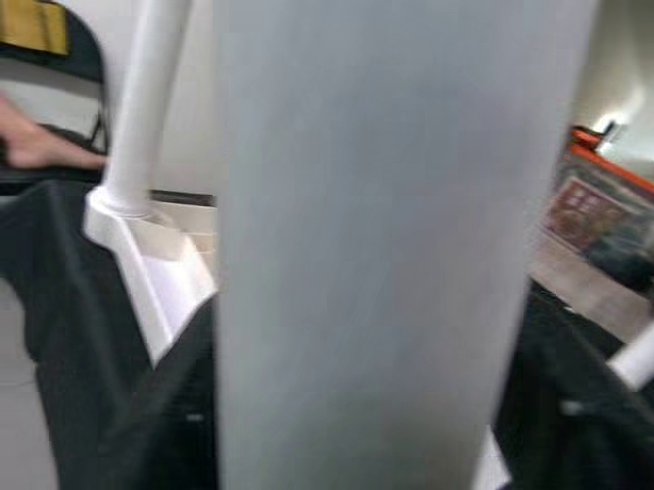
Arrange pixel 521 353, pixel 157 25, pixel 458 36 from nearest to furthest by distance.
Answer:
1. pixel 458 36
2. pixel 521 353
3. pixel 157 25

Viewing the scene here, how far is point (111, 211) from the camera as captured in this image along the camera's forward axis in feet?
1.193

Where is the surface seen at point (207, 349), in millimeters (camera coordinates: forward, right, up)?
(67, -19, -18)

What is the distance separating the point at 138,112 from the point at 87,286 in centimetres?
14.5

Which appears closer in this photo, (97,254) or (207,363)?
(207,363)

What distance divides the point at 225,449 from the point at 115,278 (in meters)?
0.326

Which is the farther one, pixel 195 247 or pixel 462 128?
pixel 195 247

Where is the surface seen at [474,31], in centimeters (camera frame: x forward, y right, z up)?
(4.3, 1.6, 2.2)

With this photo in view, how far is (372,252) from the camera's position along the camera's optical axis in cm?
5.2

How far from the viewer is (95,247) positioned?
0.366 m

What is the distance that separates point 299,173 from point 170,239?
1.145ft

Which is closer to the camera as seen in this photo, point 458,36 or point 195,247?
point 458,36

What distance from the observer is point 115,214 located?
362mm

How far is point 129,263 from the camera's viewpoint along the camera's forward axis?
13.30 inches

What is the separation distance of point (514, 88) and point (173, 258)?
35.8 cm

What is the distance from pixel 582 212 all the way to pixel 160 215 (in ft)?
3.306

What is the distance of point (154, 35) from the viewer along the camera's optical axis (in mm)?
312

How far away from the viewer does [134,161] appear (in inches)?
13.93

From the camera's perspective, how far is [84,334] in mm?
293

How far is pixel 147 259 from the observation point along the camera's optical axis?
1.153ft

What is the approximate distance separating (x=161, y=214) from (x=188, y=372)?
14.05 inches

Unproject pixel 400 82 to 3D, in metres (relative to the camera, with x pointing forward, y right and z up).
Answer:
(0.045, 0.008, 0.017)

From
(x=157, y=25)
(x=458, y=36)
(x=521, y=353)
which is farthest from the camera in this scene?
(x=157, y=25)
